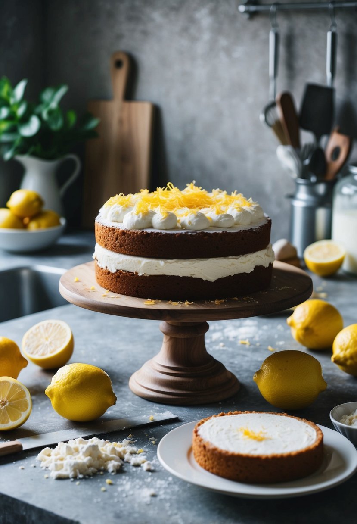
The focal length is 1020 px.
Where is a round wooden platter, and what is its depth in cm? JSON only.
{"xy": [185, 330], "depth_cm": 116.7}
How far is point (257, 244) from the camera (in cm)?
115.3
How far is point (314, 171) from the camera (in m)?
1.75
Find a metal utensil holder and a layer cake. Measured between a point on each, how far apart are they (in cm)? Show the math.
Metal utensil holder: pixel (310, 213), depth: about 176.9 cm
Layer cake: pixel (182, 244), depth: about 110.6 cm
Gap across the image: about 23.3 cm
Depth gap = 176.9 - 110.6 = 66.3 cm
Straight-line distance = sqrt(gap across the image^2 + depth gap^2) = sqrt(23.3^2 + 66.3^2) = 70.3 cm
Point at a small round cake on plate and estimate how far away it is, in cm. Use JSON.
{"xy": [258, 446], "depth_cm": 95.2}
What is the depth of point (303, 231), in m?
1.78
